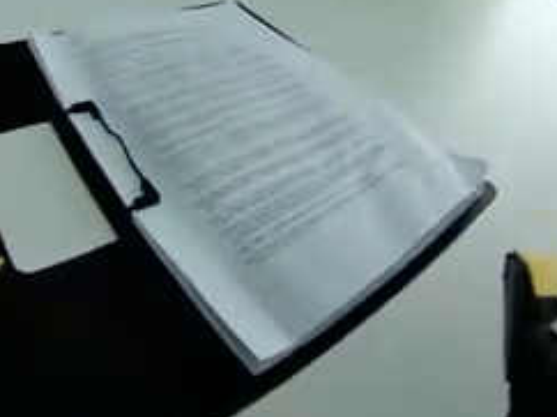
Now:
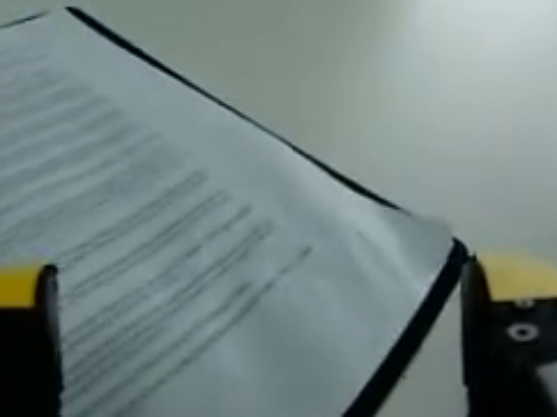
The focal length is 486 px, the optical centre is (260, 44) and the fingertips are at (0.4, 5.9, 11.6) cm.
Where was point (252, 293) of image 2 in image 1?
[375, 177]
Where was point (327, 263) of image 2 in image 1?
[417, 170]
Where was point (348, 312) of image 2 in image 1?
[428, 195]
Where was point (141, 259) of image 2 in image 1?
[309, 154]
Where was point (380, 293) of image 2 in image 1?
[446, 190]
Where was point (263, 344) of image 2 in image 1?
[380, 203]
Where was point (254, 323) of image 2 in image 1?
[375, 191]
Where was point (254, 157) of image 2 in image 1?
[376, 111]
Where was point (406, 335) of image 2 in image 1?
[457, 219]
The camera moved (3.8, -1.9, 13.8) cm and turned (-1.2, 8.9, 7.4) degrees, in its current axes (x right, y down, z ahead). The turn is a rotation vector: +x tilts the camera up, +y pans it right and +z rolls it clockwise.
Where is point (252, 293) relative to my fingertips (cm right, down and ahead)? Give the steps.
Match in image 1: (375, 177)
Lens distortion: too large to triangulate
Depth ≈ 15.9 cm
Right of the camera ≈ -0.3 cm
Down from the camera ≈ 9.0 cm
From the fingertips = (right, down, depth) - fingertips = (-0.3, 9.0, 15.9) - (0.4, 5.9, 11.6) = (-0.7, 3.1, 4.3) cm
If I closed now, would that point be between the fingertips? no
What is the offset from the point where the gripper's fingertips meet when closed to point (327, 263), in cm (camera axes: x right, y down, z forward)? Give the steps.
Match in image 1: (417, 170)
Lens distortion: large, but it has little effect on this depth
Without the rotation = (417, 170) rotated by (1.2, -8.9, -7.4) degrees = (350, 139)
Disparity in y = 139 - 263 = -124 px
Pixels from centre = 139 - 44 = 95 px
Depth = (focal length · move down - pixels from centre · move ahead) / disparity = (486 · (-1.9) - 95 · 13.8) / (-124) = (-923.4 - 1311) / (-124) = -2234.4 / (-124) = 18.0 cm
Right of the camera ≈ 2.7 cm
Down from the camera ≈ 8.8 cm
From the fingertips = (right, down, depth) - fingertips = (2.7, 8.8, 18.0) - (0.4, 5.9, 11.6) = (2.3, 2.9, 6.4) cm
If I closed now, would that point be between the fingertips? no
